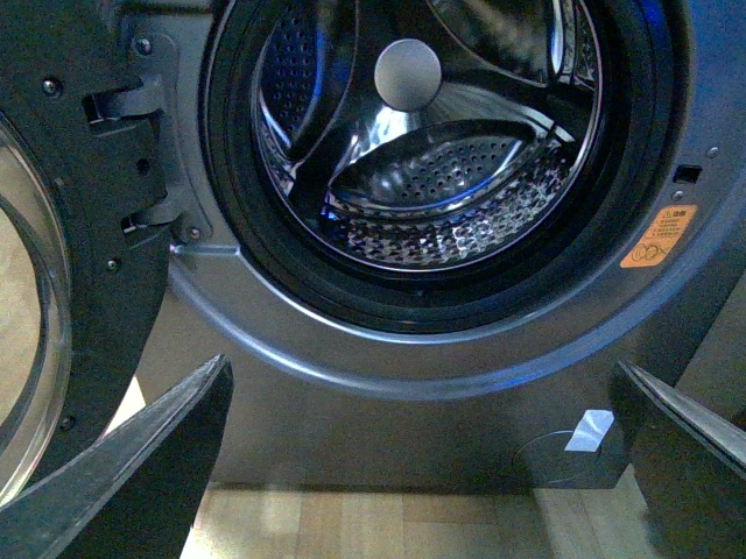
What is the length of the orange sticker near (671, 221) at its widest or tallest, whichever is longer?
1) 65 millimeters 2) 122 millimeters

1)

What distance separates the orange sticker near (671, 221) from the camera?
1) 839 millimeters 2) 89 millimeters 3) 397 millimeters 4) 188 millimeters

3)

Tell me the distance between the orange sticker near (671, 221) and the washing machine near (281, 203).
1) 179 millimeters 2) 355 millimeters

2)

